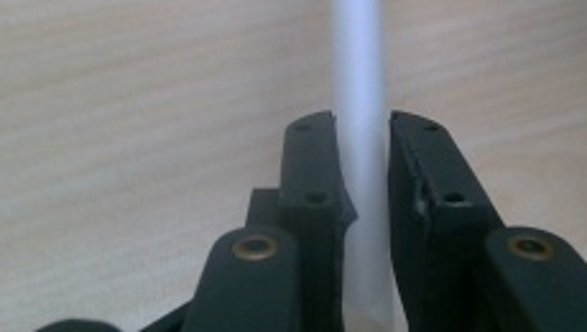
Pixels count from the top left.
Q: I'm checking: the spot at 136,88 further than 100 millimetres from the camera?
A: yes
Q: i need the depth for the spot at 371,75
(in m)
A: 0.103 metres
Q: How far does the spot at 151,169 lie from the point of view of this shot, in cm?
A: 14.6 centimetres
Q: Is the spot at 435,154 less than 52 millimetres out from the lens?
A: no
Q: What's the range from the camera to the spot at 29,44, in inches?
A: 6.2 inches
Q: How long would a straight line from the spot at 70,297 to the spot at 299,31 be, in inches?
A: 3.9 inches
